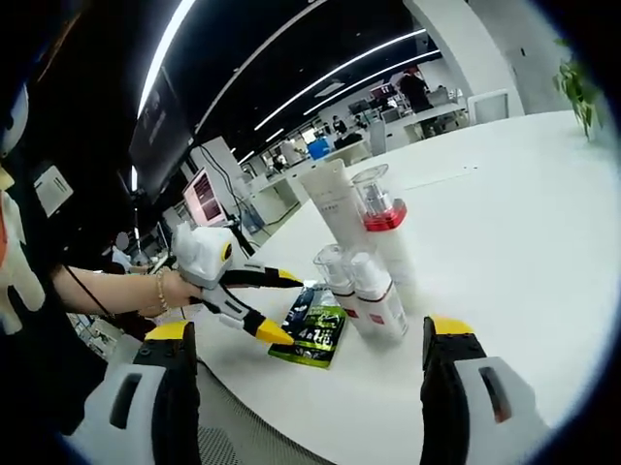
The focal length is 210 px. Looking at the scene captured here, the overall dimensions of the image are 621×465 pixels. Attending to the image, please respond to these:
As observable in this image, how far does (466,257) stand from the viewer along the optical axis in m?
0.220

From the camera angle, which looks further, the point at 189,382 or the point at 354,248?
the point at 354,248

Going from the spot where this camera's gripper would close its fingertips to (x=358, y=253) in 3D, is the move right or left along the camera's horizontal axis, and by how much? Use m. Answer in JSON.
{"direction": "right", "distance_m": 0.030}

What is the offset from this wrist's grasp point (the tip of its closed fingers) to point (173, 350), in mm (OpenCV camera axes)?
(-72, -3, -62)

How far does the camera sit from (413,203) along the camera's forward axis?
419 millimetres

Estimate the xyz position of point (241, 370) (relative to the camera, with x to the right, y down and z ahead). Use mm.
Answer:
(-107, 220, 261)

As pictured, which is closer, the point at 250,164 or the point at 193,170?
the point at 193,170

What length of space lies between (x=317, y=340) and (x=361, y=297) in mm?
122

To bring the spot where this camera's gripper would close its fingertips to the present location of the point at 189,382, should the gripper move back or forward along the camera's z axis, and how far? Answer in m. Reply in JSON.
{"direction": "back", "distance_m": 0.068}

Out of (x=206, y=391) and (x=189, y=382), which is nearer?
(x=189, y=382)

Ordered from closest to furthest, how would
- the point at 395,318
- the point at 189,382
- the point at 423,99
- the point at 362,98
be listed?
the point at 189,382, the point at 395,318, the point at 423,99, the point at 362,98

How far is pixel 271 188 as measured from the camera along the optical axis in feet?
12.693

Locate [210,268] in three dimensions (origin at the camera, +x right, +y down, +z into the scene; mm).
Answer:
(-121, 44, 230)

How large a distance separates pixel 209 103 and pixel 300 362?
13.489 feet

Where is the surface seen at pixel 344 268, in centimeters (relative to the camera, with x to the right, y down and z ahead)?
(3.1, 3.1, 17.1)

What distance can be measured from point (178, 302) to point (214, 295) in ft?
0.245

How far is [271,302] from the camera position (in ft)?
1.298

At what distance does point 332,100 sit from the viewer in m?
4.927

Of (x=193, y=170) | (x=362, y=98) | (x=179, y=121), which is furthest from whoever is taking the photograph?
(x=362, y=98)

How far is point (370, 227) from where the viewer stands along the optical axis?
7.19 inches

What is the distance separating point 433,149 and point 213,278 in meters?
0.850

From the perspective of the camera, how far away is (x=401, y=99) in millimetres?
3649

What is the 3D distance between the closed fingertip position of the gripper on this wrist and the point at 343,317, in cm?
15.1

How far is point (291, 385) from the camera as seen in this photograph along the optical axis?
20.3 cm

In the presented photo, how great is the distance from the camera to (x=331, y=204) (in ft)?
0.714

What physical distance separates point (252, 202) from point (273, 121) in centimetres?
282.3

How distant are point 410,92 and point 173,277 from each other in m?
4.635
